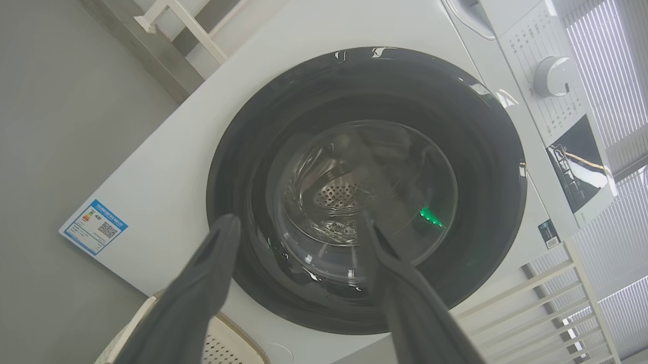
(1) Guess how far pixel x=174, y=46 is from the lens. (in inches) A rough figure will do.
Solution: I'd estimate 49 inches.
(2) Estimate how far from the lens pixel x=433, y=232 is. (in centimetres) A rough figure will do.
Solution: Maybe 51 centimetres.
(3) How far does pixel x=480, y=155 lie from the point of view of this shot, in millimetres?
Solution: About 431 millimetres.
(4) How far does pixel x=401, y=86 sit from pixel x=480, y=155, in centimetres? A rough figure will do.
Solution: It's about 15 centimetres.
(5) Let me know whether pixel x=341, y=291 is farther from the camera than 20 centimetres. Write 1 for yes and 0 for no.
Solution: 1
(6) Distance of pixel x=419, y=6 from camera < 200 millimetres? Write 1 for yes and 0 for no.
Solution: 0
